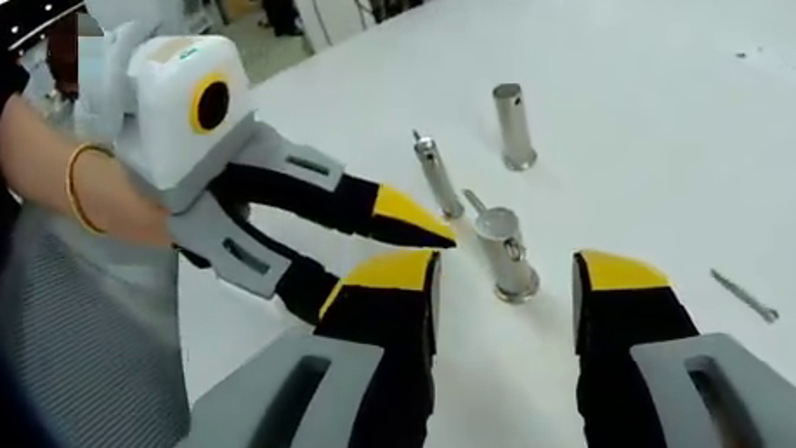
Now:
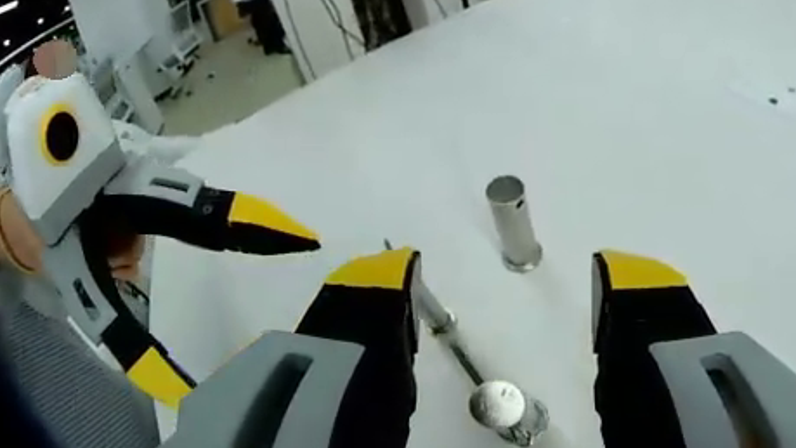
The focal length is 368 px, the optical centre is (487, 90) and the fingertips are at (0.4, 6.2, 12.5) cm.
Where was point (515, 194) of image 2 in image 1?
[514, 92]
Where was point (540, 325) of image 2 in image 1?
[533, 210]
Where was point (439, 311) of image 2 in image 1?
[452, 194]
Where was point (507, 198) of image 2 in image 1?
[507, 95]
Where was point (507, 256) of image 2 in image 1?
[506, 155]
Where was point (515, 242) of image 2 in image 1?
[514, 141]
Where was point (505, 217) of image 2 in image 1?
[506, 113]
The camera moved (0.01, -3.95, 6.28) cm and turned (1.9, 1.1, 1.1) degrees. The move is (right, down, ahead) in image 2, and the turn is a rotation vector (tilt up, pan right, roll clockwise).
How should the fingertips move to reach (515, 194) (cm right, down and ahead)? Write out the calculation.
Match in image 1: (514, 92)
Lens distortion: small
With the camera's turn undone = (514, 92) rotated by (-1.9, -1.1, -1.1) degrees = (507, 104)
Disparity in y = 104 - 194 = -90 px
Pixels from centre = 104 - 90 = 14 px
Depth = (focal length * move down - pixels from centre * move ahead) / disparity = (368 * (-3.95) - 14 * 6.28) / (-90) = (-1453.6 - 87.92) / (-90) = -1541.52 / (-90) = 17.1 cm
Right of the camera: about 1.3 cm
Down from the camera: about 5.0 cm
From the fingertips = (right, down, depth) - fingertips = (1.3, 5.0, 17.1) - (0.4, 6.2, 12.5) = (0.9, -1.2, 4.6) cm
Would closing now pinch that exact spot? no
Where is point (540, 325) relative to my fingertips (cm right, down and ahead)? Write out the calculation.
Match in image 1: (533, 210)
Lens distortion: too large to triangulate
Estimated depth: about 16.9 cm
Right of the camera: about 2.8 cm
Down from the camera: about 12.8 cm
From the fingertips = (right, down, depth) - fingertips = (2.8, 12.8, 16.9) - (0.4, 6.2, 12.5) = (2.4, 6.6, 4.4) cm
Would closing now pinch that exact spot? no
